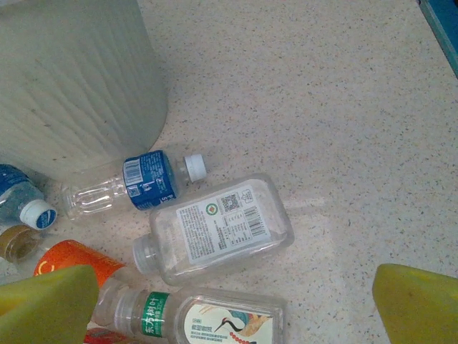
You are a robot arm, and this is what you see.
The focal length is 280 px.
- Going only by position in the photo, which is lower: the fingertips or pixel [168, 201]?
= the fingertips
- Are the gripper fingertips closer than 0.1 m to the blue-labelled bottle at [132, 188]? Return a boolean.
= false
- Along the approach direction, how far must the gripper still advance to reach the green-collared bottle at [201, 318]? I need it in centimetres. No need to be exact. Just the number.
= 10
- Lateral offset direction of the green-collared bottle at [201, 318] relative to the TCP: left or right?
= left
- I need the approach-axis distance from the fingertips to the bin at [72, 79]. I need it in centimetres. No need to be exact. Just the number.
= 17
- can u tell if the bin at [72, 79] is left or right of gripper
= left
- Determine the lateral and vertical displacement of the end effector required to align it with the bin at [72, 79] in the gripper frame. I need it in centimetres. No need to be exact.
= left 13, up 4
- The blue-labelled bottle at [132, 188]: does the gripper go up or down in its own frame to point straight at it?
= down
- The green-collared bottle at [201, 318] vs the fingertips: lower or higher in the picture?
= lower
